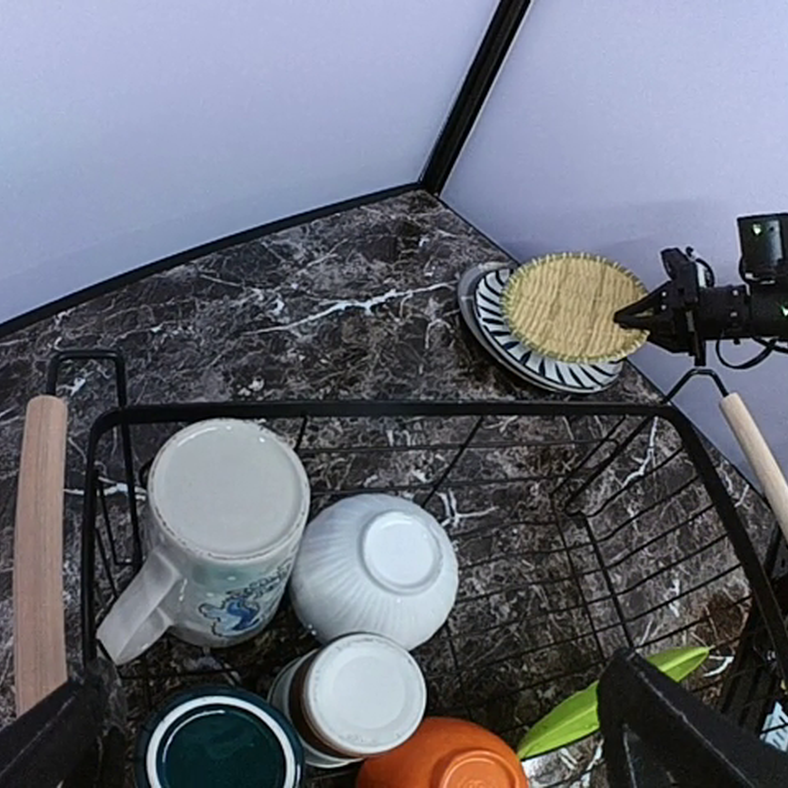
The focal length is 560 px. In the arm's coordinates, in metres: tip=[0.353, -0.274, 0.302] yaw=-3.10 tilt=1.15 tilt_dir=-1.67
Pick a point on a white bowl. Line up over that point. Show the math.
White bowl: pixel (376, 567)
Where the gripper would land: (246, 753)
Error right in the image: about 0.073 m
Error up in the image: about 0.114 m
Image right, in the arm's axes = (cos(yaw), sin(yaw)) = (cos(-3.10), sin(-3.10)) = (-0.999, -0.042)
Image up, in the arm's axes = (-sin(yaw), cos(yaw)) = (0.042, -0.999)
Move = error right * image right + error up * image up = 0.073 * (-0.999, -0.042) + 0.114 * (0.042, -0.999) = (-0.068, -0.117) m
New position = tip + move = (0.353, -0.274) + (-0.068, -0.117) = (0.285, -0.391) m
Length of the move = sqrt((-0.068)^2 + (-0.117)^2) = 0.135 m
Already lined up (within 0.02 m)? 0.135 >= 0.02, so no
